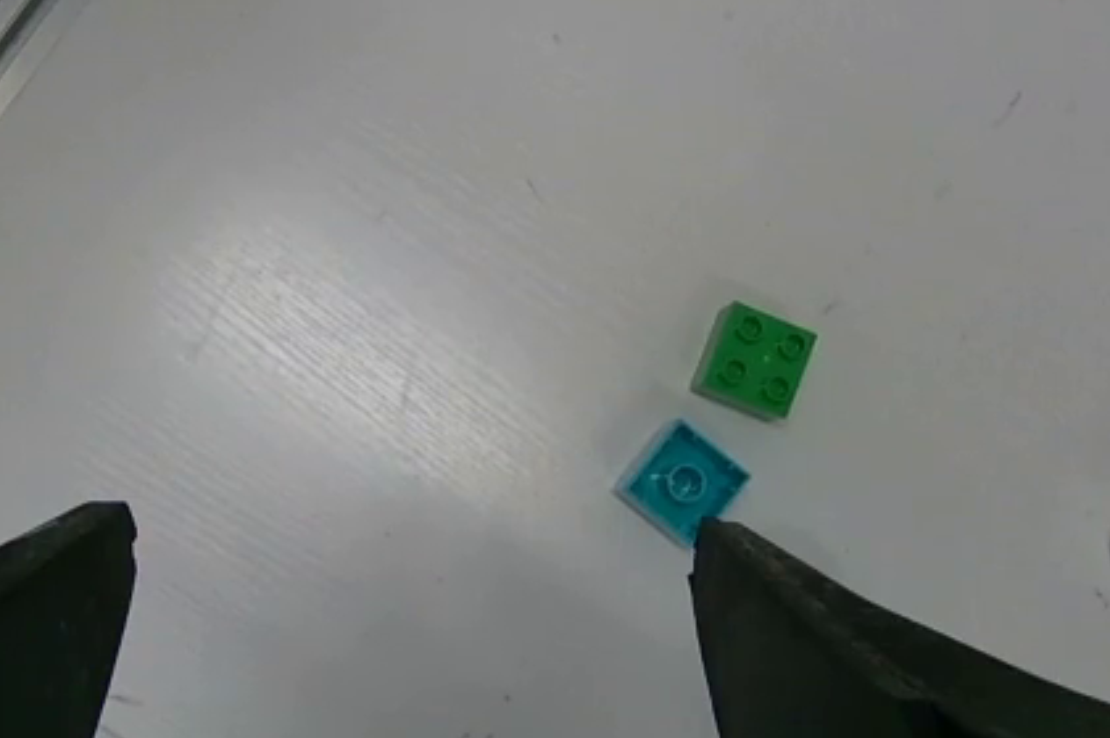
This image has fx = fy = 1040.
How broad is the green brick? -> 1.3 inches
From the camera, how far is the green brick? -> 14.0 inches
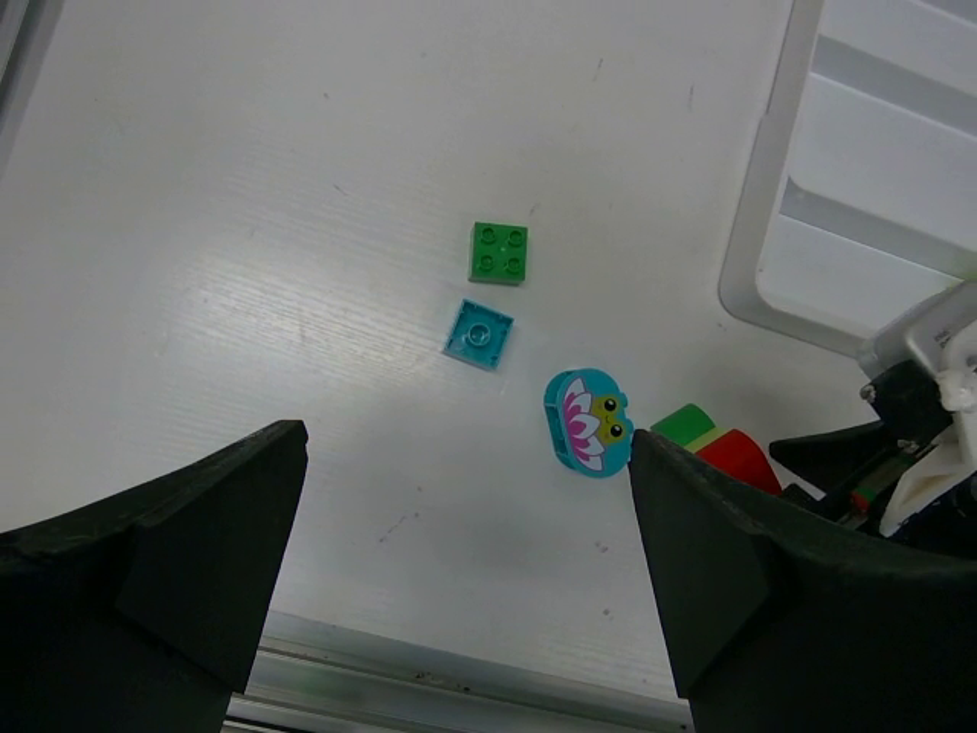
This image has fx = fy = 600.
From the camera, how far is the green brick @ x=499, y=245? -> 13.7 inches
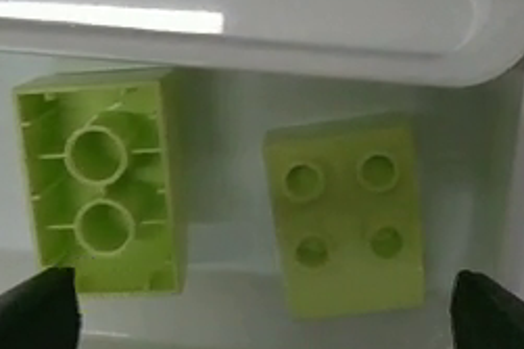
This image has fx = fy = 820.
From the camera, how far is the lego @ x=97, y=134? -> 6.9 inches
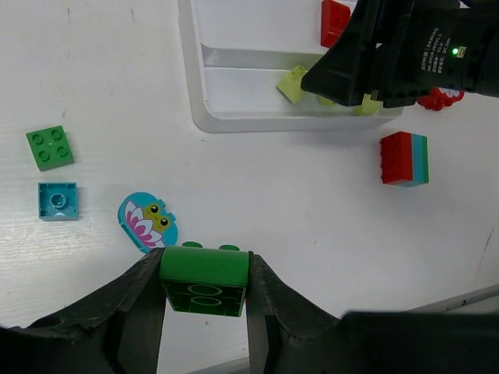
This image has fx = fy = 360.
From the camera, how far is the red lego @ x=396, y=146? -> 17.8 inches
